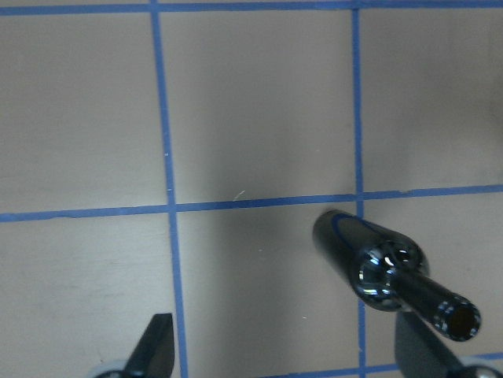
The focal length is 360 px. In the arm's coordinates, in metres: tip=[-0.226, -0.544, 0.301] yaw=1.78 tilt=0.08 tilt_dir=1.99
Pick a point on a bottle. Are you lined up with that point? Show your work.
Bottle: pixel (381, 263)
Going straight down, the gripper lands at: (244, 214)
Offset right in the picture ≈ 0.107 m
Offset up in the picture ≈ -0.019 m
Picture right, in the arm's axes = (cos(yaw), sin(yaw)) = (cos(1.78), sin(1.78)) = (-0.208, 0.978)
Picture up, in the arm's axes = (-sin(yaw), cos(yaw)) = (-0.978, -0.208)
Move = offset right * picture right + offset up * picture up = 0.107 * (-0.208, 0.978) + (-0.019) * (-0.978, -0.208) = (-0.004, 0.109) m
New position = tip + move = (-0.226, -0.544) + (-0.004, 0.109) = (-0.230, -0.435) m
Distance to move = sqrt((-0.004)^2 + 0.109^2) = 0.109 m
Lined up (within 0.02 m)? 0.109 >= 0.02, so no
